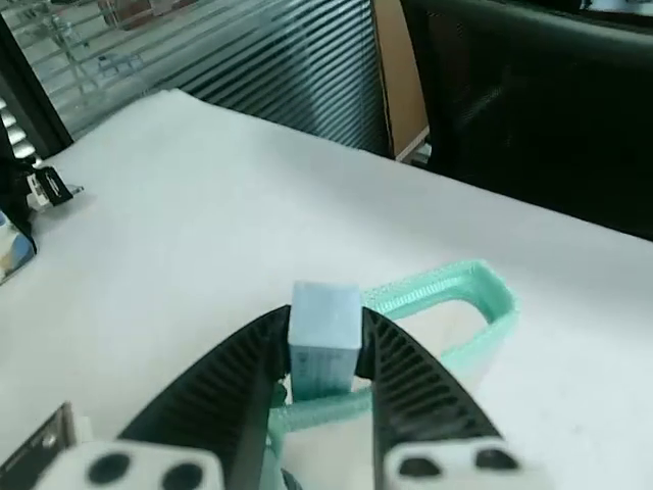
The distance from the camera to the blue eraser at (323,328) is 4.8 inches.
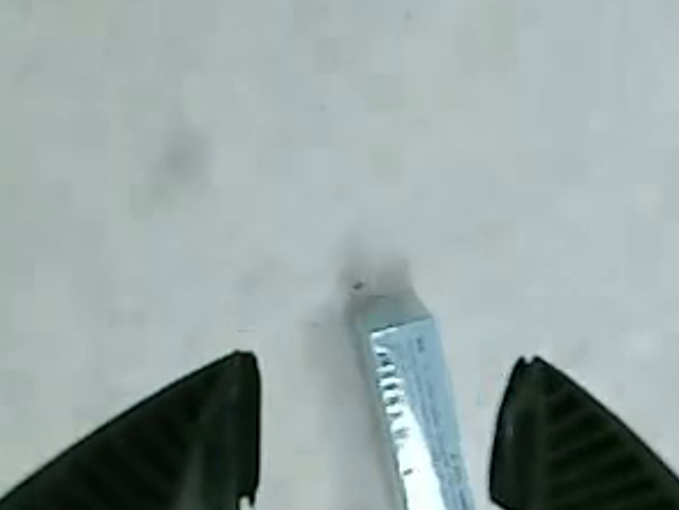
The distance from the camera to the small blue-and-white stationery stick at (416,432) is 9.5 inches.
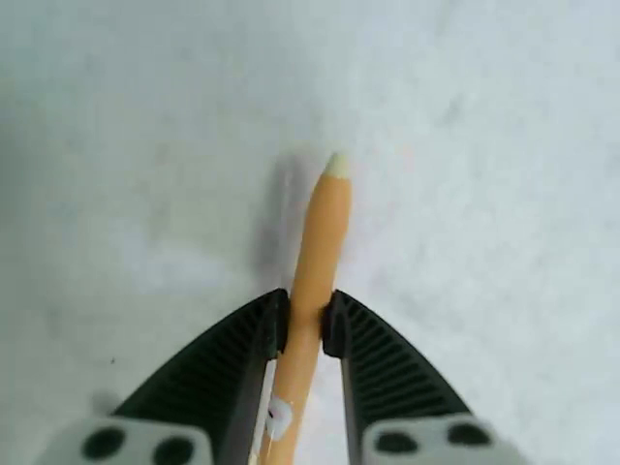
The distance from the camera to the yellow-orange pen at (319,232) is 4.6 inches.
